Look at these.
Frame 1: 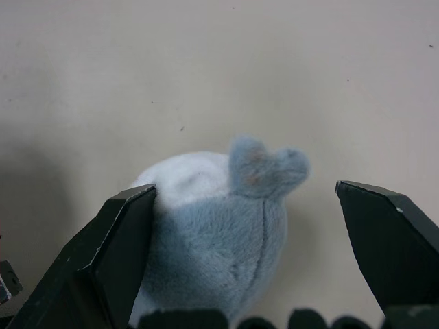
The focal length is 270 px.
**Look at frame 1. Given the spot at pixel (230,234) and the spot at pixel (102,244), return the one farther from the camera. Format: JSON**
{"value": "spot at pixel (230,234)"}

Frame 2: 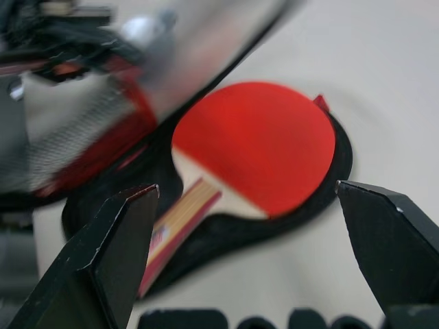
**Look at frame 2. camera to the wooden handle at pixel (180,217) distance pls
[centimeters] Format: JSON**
{"value_cm": 22.4}

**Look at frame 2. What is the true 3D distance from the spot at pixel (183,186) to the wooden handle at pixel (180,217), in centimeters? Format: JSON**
{"value_cm": 3.3}

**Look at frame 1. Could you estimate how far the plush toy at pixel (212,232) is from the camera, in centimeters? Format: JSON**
{"value_cm": 8.6}

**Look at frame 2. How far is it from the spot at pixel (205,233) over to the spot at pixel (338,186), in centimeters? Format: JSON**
{"value_cm": 13.6}

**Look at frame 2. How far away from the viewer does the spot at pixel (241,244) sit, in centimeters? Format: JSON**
{"value_cm": 22.0}

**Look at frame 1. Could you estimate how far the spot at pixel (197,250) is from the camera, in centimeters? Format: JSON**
{"value_cm": 8.5}

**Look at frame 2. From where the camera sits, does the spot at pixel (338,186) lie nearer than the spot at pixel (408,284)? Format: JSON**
{"value": false}

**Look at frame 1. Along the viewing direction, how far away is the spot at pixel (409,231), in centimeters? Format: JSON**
{"value_cm": 6.6}

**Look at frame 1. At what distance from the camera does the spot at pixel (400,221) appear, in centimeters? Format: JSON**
{"value_cm": 6.9}

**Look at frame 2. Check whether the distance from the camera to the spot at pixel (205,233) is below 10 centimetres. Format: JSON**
{"value": false}

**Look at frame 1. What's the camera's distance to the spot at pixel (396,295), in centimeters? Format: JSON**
{"value_cm": 7.1}

